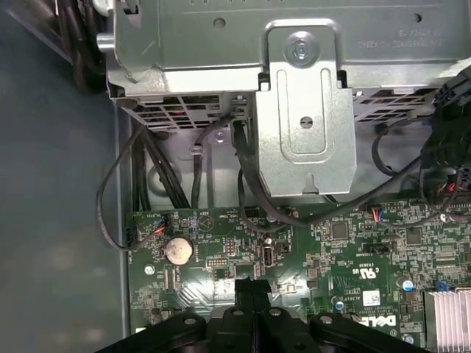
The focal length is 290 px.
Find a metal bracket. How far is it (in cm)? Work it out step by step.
Location: (305, 112)
Endpoints: (303, 20), (307, 193)
Size in pixels = sqrt((307 - 303)^2 + (193 - 20)^2) = 173 px
Physical size ≈ 8.7 cm
Depth = focal length * physical size / size in pixels = 290 * 8.7 / 173 = 14.6 cm
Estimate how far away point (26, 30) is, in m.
0.125
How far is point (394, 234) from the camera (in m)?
0.226
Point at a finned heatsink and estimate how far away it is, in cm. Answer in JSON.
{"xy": [447, 308], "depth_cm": 21.6}
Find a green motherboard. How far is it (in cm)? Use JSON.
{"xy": [347, 264], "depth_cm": 22.5}
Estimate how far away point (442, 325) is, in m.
0.216
